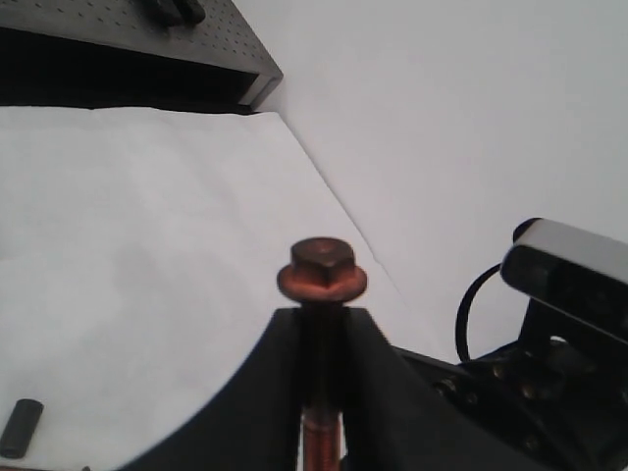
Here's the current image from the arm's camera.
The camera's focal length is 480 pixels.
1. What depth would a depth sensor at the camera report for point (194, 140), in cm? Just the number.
62.9
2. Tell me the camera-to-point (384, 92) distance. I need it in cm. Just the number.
72.1
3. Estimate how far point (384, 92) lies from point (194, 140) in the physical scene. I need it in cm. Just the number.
28.7
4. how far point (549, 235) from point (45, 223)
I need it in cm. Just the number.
39.5
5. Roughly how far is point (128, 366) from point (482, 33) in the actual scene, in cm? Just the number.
56.4
